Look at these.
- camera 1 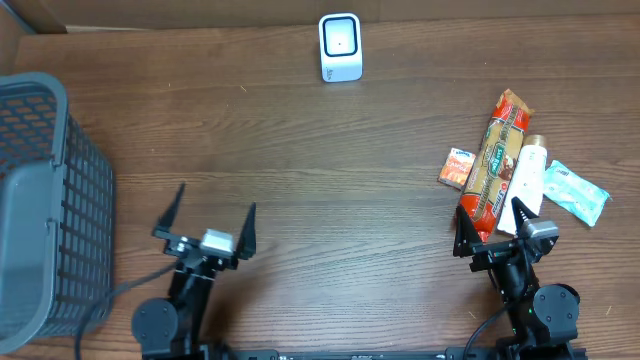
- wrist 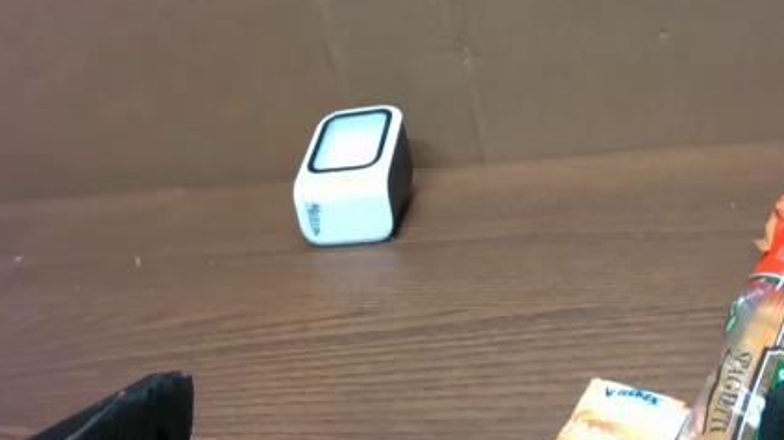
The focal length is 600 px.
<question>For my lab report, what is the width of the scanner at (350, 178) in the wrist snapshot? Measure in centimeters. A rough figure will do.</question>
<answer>~11 cm.</answer>
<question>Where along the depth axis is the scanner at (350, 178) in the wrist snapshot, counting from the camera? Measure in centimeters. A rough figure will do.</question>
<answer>~52 cm.</answer>
